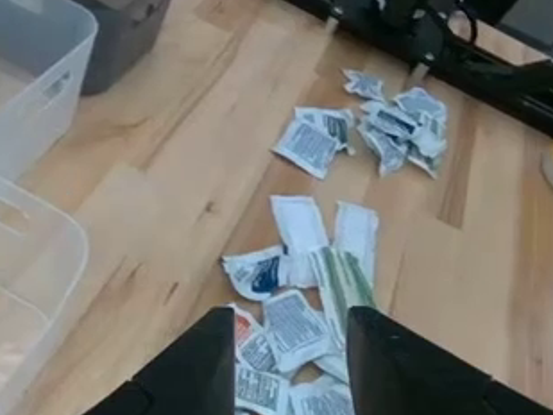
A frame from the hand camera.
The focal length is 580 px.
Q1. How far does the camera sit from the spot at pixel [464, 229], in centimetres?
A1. 49.7 cm

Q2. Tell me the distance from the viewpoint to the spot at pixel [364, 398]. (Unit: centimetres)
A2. 9.5 cm

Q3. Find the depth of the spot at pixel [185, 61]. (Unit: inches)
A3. 20.3 in

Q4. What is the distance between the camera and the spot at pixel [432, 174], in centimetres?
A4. 52.9 cm

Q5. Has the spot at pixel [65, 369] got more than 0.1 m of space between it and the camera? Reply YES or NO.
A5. YES

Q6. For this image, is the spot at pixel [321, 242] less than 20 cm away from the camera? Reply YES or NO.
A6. NO

